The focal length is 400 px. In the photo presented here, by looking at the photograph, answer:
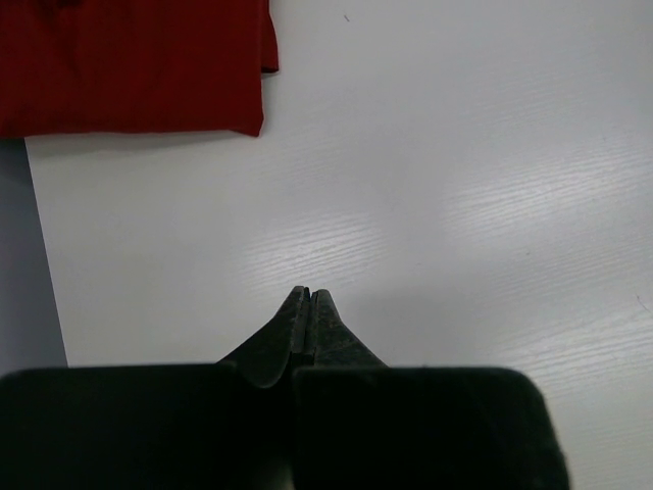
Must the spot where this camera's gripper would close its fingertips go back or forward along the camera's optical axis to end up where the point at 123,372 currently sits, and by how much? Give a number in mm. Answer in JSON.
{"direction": "back", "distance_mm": 115}

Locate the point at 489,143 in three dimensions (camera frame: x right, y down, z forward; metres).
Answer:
(0.120, -0.081, 0.298)

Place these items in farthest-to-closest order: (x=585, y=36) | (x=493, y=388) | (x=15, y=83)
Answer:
1. (x=585, y=36)
2. (x=15, y=83)
3. (x=493, y=388)

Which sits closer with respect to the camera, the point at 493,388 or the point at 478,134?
the point at 493,388

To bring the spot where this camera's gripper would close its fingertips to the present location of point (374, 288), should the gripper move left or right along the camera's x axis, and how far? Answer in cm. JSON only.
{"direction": "right", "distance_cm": 4.0}

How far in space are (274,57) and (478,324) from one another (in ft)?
0.829

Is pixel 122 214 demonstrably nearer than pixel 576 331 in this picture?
No

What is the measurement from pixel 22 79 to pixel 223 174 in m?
0.142

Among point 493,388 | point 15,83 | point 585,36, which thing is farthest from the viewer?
point 585,36

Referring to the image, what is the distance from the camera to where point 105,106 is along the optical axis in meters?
0.268

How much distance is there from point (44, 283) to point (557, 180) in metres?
0.421

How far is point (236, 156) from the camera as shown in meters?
0.312

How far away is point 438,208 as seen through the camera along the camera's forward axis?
298 mm

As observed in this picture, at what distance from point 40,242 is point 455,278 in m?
0.349

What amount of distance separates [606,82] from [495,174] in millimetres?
108

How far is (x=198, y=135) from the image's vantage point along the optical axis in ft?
1.033

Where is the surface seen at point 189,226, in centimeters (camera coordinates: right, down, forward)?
(-10.9, -1.9, 31.1)

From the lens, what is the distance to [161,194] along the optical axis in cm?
31.4

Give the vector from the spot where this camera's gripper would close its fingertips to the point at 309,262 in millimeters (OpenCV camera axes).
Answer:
(-9, -7, 152)

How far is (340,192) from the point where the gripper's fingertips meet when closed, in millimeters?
167

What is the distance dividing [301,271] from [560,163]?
208 millimetres

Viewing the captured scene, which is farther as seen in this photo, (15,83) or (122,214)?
(122,214)

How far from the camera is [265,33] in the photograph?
0.994ft

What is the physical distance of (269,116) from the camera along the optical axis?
31.2 centimetres

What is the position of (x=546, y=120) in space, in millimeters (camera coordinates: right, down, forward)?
(163, -97, 296)

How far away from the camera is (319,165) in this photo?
30.7 cm

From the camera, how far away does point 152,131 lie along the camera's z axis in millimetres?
287
